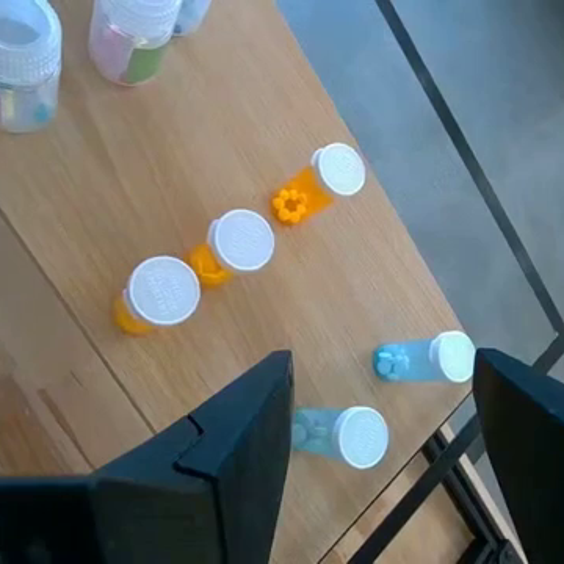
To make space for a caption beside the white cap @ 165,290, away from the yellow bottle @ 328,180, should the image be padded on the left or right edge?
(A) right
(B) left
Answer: B
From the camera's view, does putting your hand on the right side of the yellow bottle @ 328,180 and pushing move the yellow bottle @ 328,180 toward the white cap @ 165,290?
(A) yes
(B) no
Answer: A
